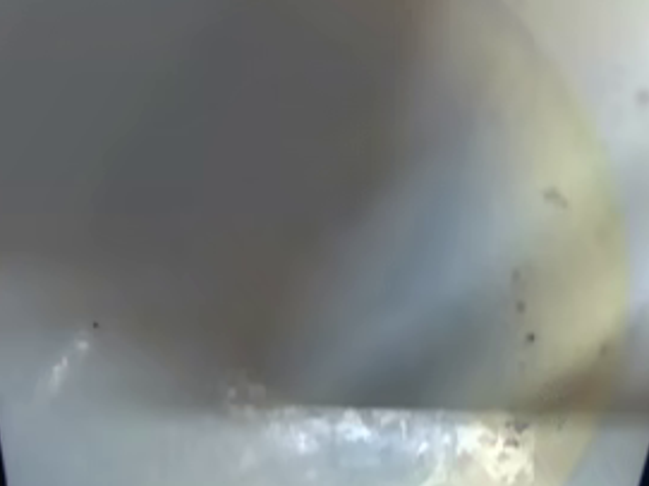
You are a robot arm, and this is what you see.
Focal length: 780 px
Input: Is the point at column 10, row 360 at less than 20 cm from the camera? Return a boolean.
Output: True
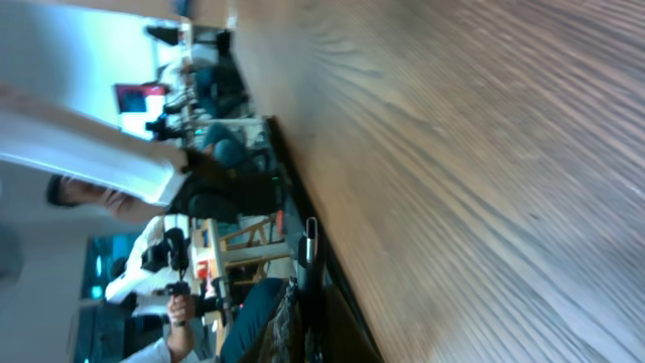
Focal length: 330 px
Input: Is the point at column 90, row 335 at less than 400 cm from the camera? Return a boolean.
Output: True
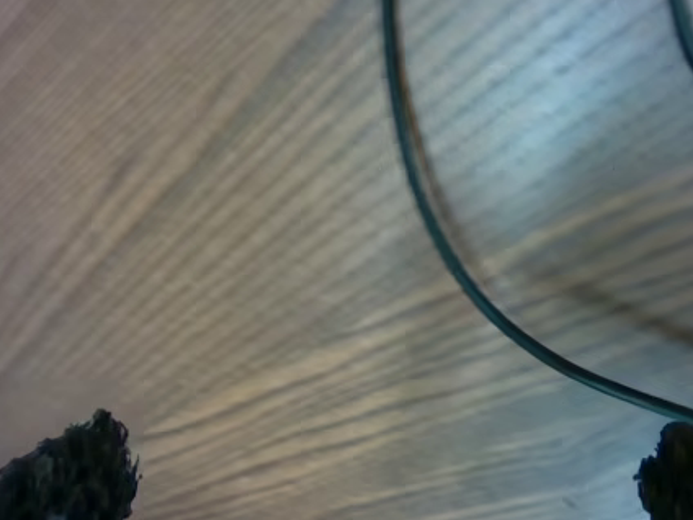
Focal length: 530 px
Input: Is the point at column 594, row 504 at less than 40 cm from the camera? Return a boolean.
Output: True
